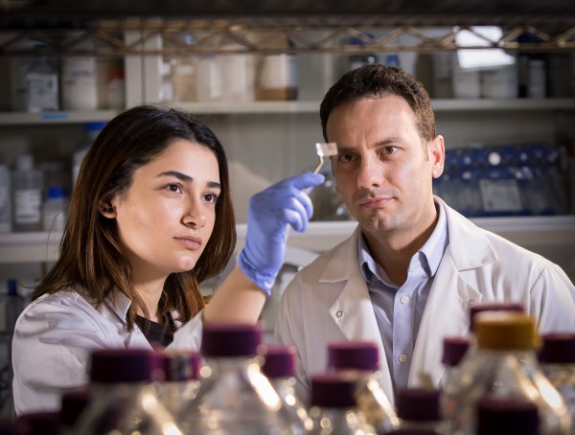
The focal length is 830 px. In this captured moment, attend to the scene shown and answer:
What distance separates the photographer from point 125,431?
0.66 metres

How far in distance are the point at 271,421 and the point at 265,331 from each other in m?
2.30

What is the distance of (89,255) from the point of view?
1609 millimetres

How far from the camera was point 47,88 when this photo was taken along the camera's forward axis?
286 cm

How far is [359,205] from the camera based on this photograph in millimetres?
1701

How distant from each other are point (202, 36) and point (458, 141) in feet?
3.27

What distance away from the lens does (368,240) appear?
183 centimetres

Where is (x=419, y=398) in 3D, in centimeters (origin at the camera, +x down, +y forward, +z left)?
(15, 69, -11)

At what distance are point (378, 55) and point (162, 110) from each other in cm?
134

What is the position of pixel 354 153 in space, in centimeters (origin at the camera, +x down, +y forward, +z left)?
(-13, 174, -14)

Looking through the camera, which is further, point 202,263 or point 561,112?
point 561,112

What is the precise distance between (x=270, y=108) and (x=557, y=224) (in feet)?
3.57

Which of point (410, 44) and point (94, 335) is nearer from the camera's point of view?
point (94, 335)

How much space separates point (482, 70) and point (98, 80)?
1.36 meters

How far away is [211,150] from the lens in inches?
66.7

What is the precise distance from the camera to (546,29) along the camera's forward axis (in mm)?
2770

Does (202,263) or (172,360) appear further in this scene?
(202,263)

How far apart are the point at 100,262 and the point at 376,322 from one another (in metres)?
0.56

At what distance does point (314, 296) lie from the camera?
1789 millimetres

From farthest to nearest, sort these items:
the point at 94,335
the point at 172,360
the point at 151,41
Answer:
the point at 151,41 > the point at 94,335 > the point at 172,360

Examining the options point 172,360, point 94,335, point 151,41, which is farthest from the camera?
point 151,41

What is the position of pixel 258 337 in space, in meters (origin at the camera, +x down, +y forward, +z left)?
(0.10, 0.67, 0.02)

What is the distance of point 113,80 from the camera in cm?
286
